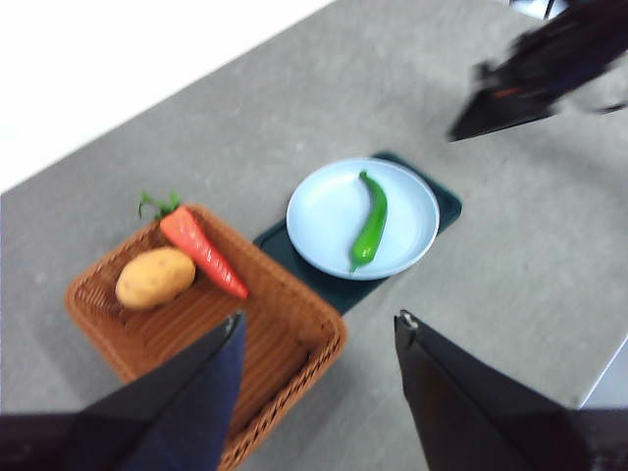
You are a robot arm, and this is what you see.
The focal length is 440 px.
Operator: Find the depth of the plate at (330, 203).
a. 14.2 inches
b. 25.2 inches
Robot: b. 25.2 inches
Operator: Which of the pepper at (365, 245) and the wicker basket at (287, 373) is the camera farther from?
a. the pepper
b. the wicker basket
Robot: a. the pepper
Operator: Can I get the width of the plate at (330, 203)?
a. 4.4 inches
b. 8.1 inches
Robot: b. 8.1 inches
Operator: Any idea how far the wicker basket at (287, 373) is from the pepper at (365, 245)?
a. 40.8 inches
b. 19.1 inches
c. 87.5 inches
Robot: b. 19.1 inches
